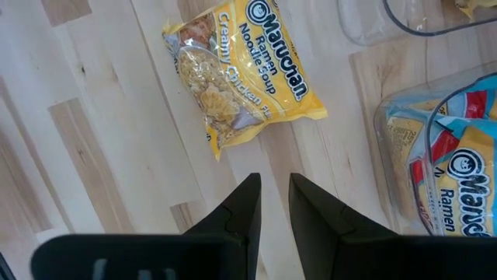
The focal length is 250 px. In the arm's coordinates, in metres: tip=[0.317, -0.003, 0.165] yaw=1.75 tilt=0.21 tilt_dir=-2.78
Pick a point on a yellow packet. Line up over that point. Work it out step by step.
Yellow packet: at (241, 70)
Spot straight below the gripper: (266, 134)
Offset right in the image ≈ -0.026 m
Offset up in the image ≈ 0.066 m
Image right, in the arm's axes = (cos(yaw), sin(yaw)) = (cos(1.75), sin(1.75)) = (-0.178, 0.984)
Image up, in the arm's axes = (-sin(yaw), cos(yaw)) = (-0.984, -0.178)
Move = offset right × image right + offset up × image up = -0.026 × (-0.178, 0.984) + 0.066 × (-0.984, -0.178) = (-0.060, -0.037) m
New position = tip + move = (0.317, -0.003) + (-0.060, -0.037) = (0.257, -0.040) m
Distance to move = √((-0.060)² + (-0.037)²) = 0.070 m
Already lined up (within 0.02 m)? 0.070 ≥ 0.02, so no
